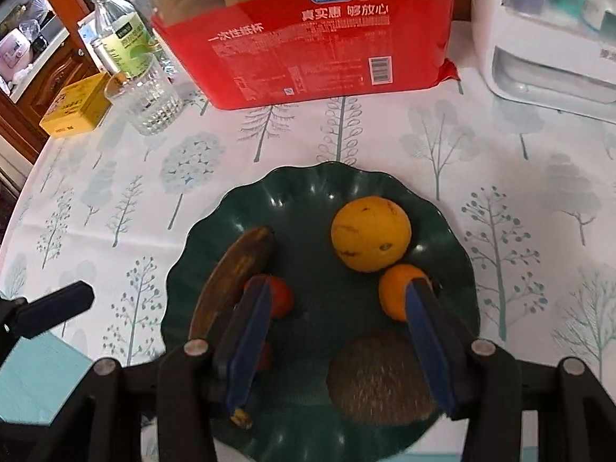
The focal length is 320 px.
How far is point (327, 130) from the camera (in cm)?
32.2
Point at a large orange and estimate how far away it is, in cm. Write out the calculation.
Pixel: (396, 276)
Edges: (384, 311), (415, 267)
Span in pixels = √((415 - 384)² + (311 - 267)²) = 54 px
Actual span ≈ 3.5 cm
Distance = focal length · actual span / span in pixels = 320 · 3.5 / 54 = 20.7 cm
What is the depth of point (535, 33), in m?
0.21
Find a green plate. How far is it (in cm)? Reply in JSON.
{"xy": [300, 432], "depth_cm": 18.2}
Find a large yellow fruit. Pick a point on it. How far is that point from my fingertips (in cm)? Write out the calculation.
Where the fingertips would meet: at (341, 289), depth ≈ 12.9 cm
Large yellow fruit: at (370, 231), depth ≈ 20.6 cm
Forward = object depth - fingertip depth = 20.6 - 12.9 = 7.7 cm
Right of the fingertips ≈ 2.0 cm
Down from the fingertips ≈ -1.6 cm
Distance = √(forward² + right² + down²) = √(7.7² + 2.0² + (-1.6)²) = 8.1 cm
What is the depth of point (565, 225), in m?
0.23
